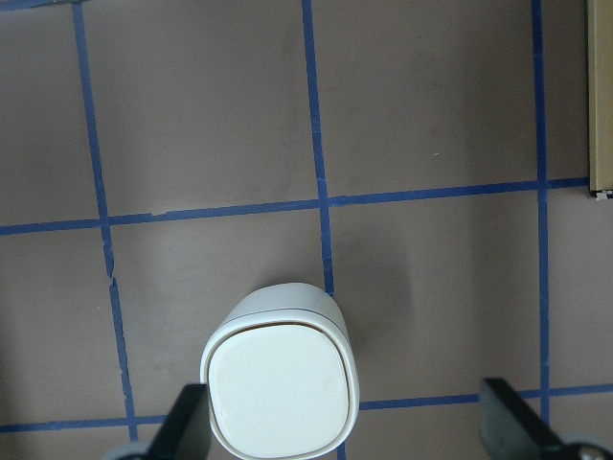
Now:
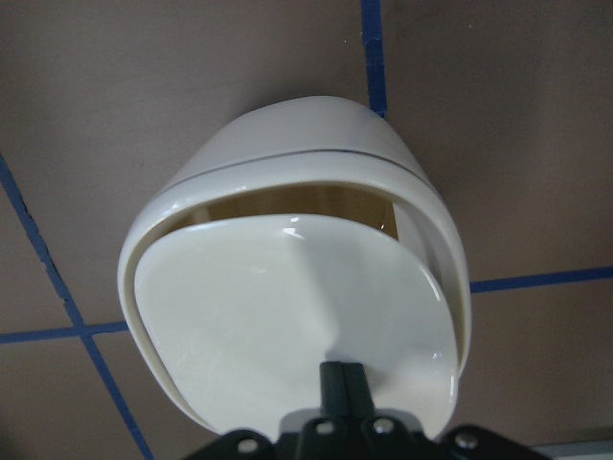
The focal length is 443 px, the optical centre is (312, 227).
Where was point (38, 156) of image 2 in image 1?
[140, 303]
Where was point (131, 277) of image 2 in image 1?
[208, 361]
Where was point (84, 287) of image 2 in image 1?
[142, 388]
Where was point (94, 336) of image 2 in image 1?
[137, 426]
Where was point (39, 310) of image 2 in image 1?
[107, 404]
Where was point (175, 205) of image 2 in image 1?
[230, 329]
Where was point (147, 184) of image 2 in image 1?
[197, 324]
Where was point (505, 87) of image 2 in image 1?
[394, 285]
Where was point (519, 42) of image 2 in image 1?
[399, 264]
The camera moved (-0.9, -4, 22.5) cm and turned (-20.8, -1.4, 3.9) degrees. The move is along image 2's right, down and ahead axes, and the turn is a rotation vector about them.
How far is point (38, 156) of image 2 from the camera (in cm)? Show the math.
Same point in image 1: (140, 303)
Lens distortion: small
With the camera's turn undone = (140, 303) rotated by (20.8, 1.4, -3.9) degrees = (152, 152)
Parallax in x = 152 - 38 = 114 px
Pixels from centre = 152 - 312 = -160 px
Depth = (focal length * move right - pixels from centre * move ahead) / parallax = (443 * (-0.9) - (-160) * 22.5) / 114 = (-398.7 - (-3600)) / 114 = 3201.3 / 114 = 28.1 cm
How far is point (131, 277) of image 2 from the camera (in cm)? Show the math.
Same point in image 1: (208, 361)
Lens distortion: small
With the camera's turn undone = (208, 361) rotated by (20.8, 1.4, -3.9) degrees = (227, 202)
Parallax in x = 227 - 131 = 96 px
Pixels from centre = 227 - 312 = -85 px
Depth = (focal length * move right - pixels from centre * move ahead) / parallax = (443 * (-0.9) - (-85) * 22.5) / 96 = (-398.7 - (-1912.5)) / 96 = 1513.8 / 96 = 15.8 cm
